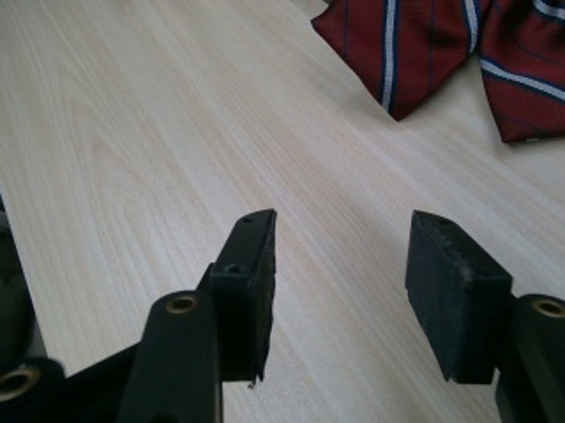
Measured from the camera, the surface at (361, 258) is 0.163 m away.
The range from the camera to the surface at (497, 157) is 0.159 m.
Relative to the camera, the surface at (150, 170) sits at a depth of 0.217 m.
